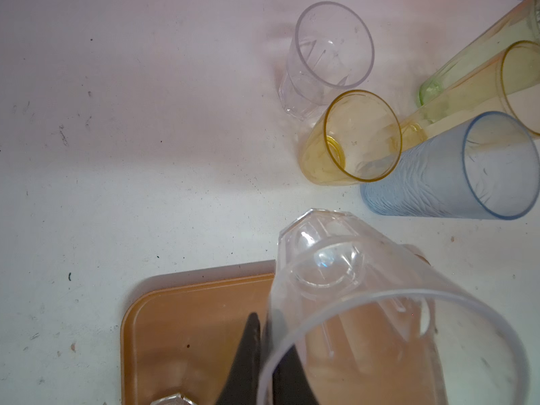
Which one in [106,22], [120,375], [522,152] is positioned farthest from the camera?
[106,22]

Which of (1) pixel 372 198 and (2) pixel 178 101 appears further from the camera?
(1) pixel 372 198

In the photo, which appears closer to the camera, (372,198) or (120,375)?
(120,375)

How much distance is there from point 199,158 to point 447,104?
0.281 meters

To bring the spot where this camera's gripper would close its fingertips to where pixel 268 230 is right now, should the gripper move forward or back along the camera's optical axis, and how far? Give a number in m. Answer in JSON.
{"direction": "forward", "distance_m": 0.181}

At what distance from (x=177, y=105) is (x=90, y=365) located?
0.269 metres

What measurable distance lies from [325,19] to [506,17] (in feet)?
0.636

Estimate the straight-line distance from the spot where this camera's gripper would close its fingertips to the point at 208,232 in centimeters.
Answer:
17.8

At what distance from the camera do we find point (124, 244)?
238 millimetres

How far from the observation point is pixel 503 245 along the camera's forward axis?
14.36 inches

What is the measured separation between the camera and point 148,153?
25.1cm

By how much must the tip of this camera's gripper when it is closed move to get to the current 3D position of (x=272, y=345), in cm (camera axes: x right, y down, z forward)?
(0.4, -0.8, -2.3)

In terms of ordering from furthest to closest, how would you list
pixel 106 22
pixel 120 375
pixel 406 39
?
1. pixel 406 39
2. pixel 106 22
3. pixel 120 375

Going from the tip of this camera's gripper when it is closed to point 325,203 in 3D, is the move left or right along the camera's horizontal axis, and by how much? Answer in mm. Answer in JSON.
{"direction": "right", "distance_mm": 76}

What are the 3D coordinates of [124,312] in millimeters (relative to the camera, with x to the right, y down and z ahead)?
(-151, 106, 232)

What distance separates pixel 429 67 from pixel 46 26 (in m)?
0.514

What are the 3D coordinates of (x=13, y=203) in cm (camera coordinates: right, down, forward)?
(-25.3, 0.0, 21.7)

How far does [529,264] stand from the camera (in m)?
0.374

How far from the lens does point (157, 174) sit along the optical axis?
0.251 m

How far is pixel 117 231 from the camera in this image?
237mm

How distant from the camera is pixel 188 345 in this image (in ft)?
0.792

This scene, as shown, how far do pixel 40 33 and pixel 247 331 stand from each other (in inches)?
14.00

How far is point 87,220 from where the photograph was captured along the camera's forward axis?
231mm

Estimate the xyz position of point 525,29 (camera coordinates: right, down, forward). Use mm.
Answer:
(244, -155, 220)

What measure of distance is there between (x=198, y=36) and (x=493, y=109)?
31.8cm

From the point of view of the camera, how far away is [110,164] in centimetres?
24.1
